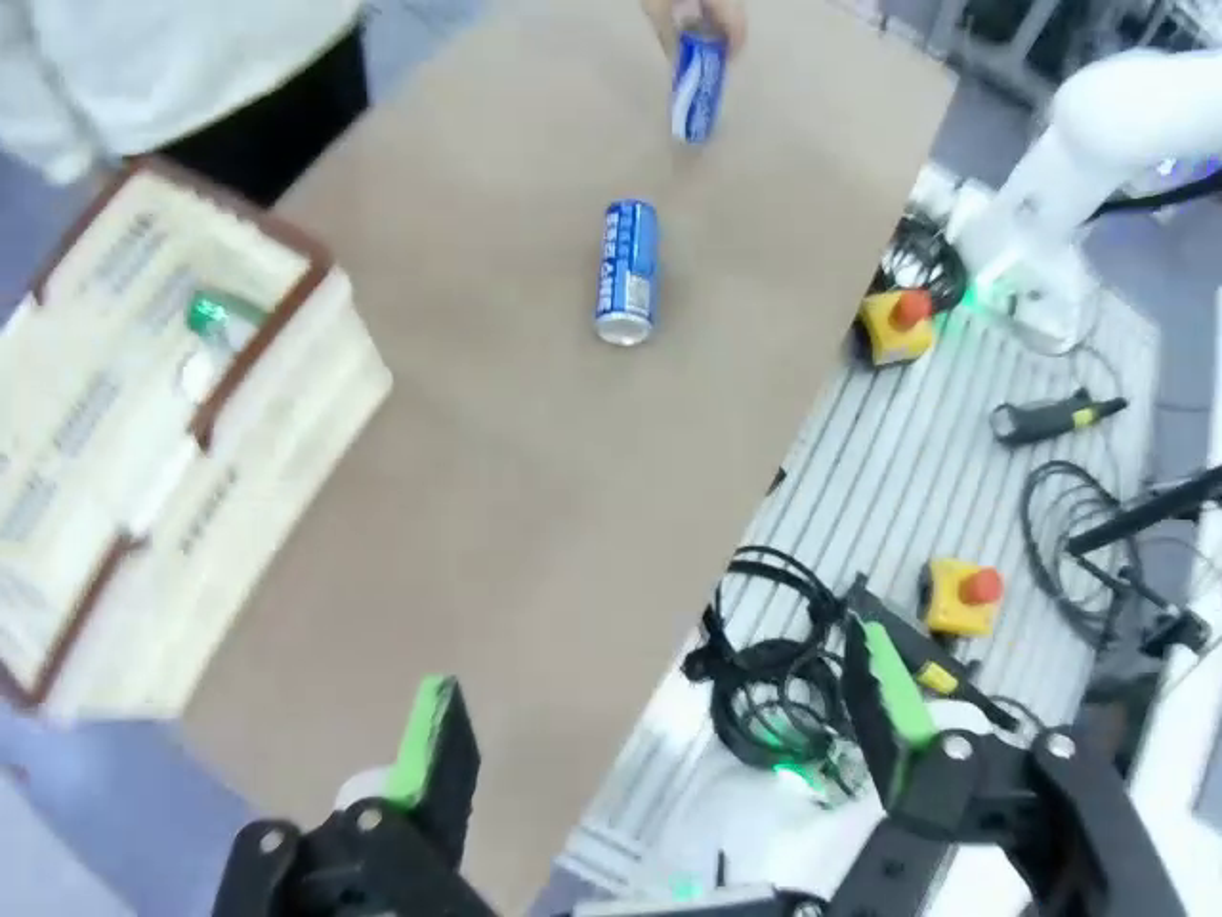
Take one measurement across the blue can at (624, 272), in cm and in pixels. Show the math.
True span ≈ 5.0 cm
Edge pixels: (599, 272), (654, 273)
Span in pixels = √((654 - 599)² + (273 - 272)²) = 55 px
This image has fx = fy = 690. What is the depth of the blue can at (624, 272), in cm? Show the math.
Distance = focal length × true span / span in pixels = 690 × 5.0 / 55 = 62.7 cm
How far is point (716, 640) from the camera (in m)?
0.670
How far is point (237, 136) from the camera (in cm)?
71.0
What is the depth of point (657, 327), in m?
0.642
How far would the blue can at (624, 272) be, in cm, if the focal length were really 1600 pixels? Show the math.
Distance = focal length × true span / span in pixels = 1600 × 5.0 / 55 = 145.5 cm
